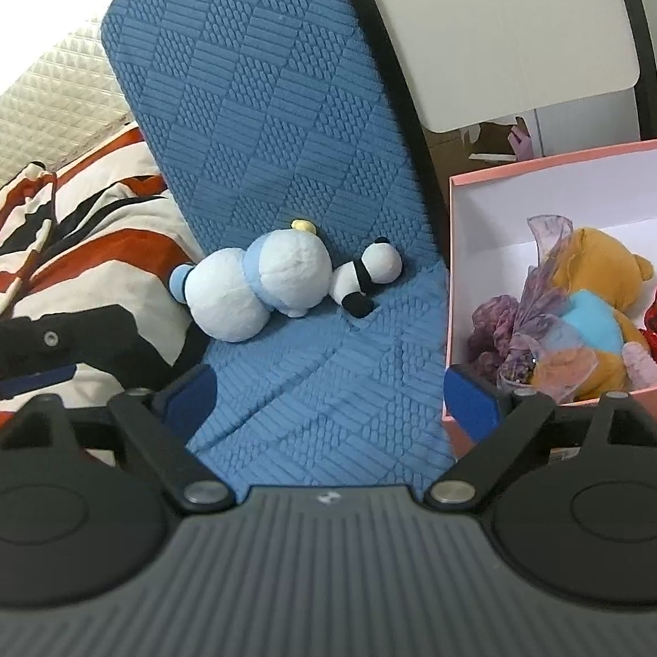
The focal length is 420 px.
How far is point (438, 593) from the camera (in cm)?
4.0
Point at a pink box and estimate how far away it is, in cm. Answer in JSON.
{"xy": [647, 194], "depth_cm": 39.3}
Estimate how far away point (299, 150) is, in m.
0.47
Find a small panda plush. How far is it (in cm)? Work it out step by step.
Position in the image: (379, 266)
Edges: (339, 304), (395, 248)
Span in pixels = √((395 - 339)² + (304 - 248)²) = 79 px
Real span ≈ 9.8 cm
Distance = focal length × real span / span in pixels = 420 × 9.8 / 79 = 52.1 cm
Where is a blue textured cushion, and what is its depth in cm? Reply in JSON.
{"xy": [240, 56], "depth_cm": 42.3}
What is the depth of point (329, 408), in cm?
41.9
